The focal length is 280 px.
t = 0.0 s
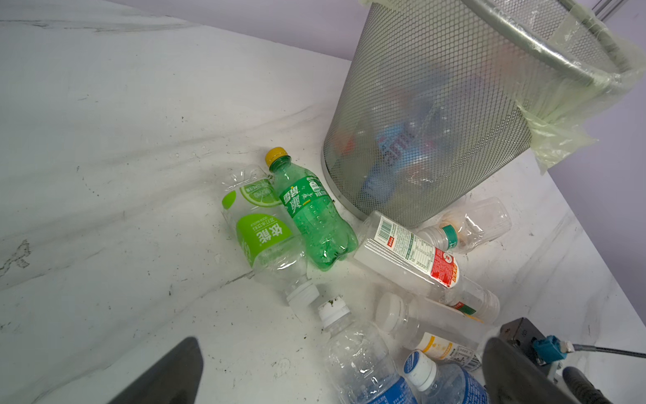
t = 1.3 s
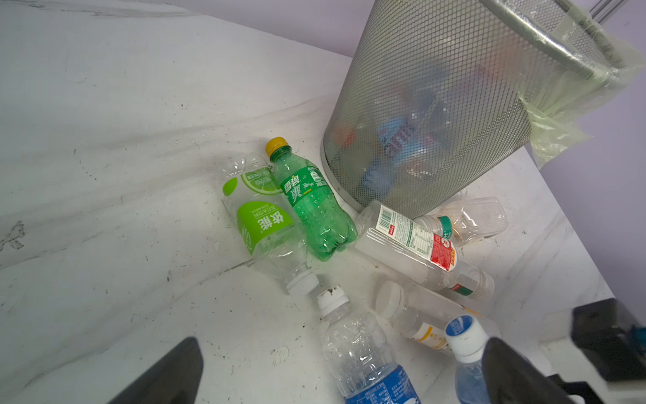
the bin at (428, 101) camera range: 262 mm.
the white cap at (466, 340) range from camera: 233 mm.
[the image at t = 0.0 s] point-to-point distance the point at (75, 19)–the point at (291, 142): 352 mm.
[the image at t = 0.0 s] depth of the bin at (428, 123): 266 mm.
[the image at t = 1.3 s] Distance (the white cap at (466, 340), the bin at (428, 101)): 205 mm.
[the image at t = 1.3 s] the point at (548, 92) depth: 203 mm.
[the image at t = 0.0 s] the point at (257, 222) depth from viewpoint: 300 mm.
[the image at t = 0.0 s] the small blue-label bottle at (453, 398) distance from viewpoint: 276 mm.
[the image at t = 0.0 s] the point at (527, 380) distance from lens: 70 mm.
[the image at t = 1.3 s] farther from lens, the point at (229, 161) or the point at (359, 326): The point at (229, 161).
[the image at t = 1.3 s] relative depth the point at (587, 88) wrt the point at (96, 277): -80 mm.
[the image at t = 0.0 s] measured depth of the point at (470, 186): 325 mm.
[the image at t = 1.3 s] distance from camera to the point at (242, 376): 275 mm.
